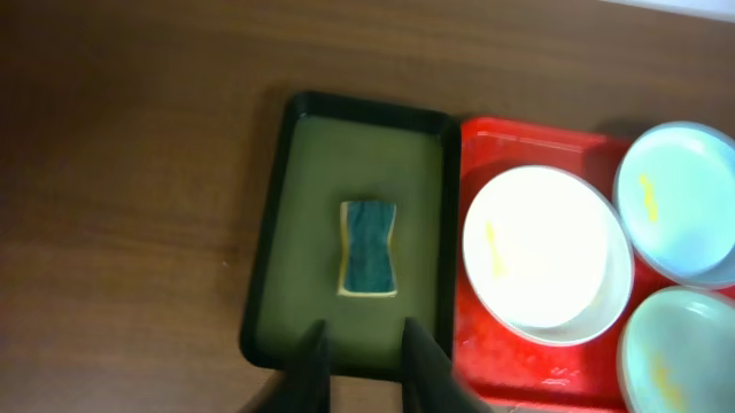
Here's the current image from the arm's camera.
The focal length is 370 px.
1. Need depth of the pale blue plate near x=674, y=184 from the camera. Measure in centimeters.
The camera is 44.4 cm from the pale blue plate near x=674, y=184.
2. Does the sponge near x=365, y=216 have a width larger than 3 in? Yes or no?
No.
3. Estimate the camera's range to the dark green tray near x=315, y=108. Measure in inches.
16.1 in from the camera.
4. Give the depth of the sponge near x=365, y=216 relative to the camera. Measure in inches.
I'd estimate 14.4 in.
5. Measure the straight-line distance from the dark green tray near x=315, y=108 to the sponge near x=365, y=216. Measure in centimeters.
13.7 cm or so.
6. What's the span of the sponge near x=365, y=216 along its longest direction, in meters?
Around 0.092 m, longest side.
